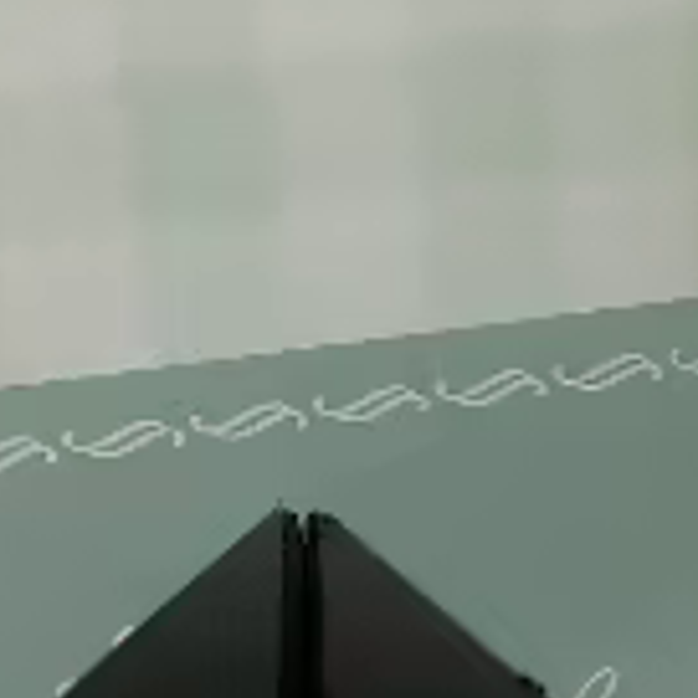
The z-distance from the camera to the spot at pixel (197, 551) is 0.347 m.
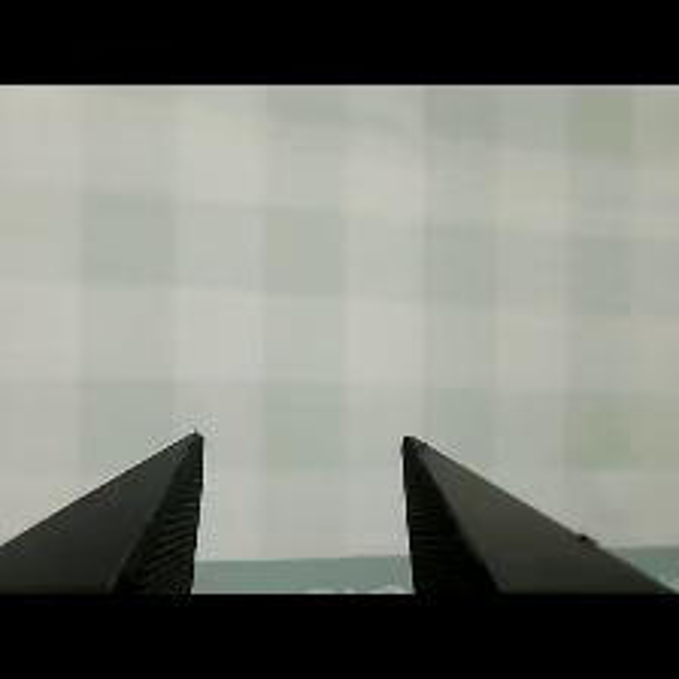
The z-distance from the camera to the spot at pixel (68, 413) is 0.302 m.
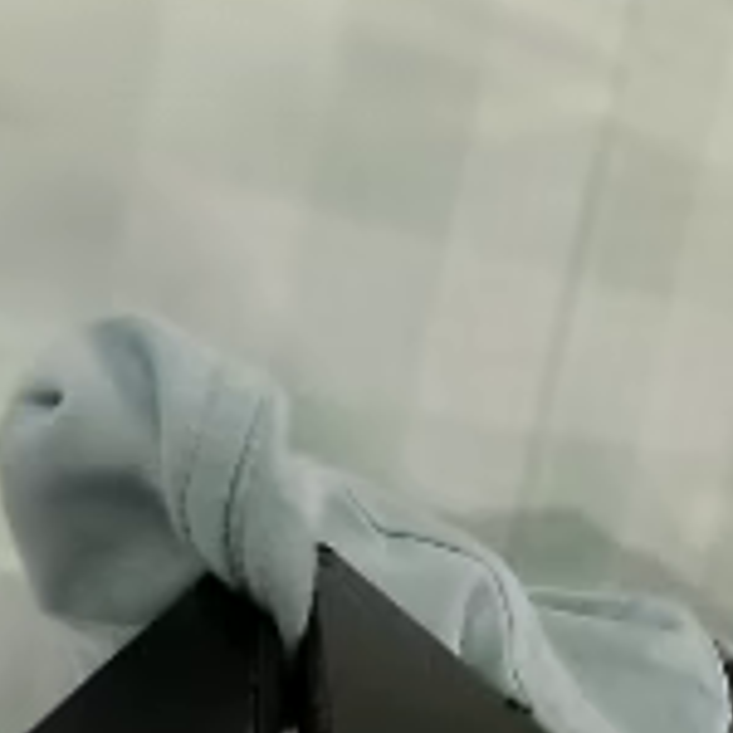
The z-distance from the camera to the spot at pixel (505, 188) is 0.275 m.
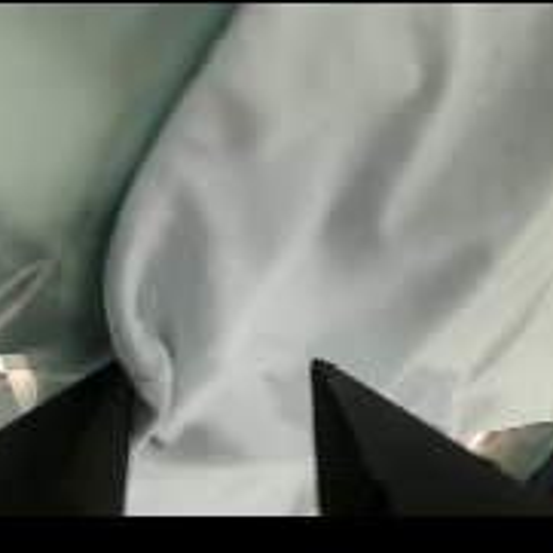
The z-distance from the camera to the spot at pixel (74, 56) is 0.117 m.
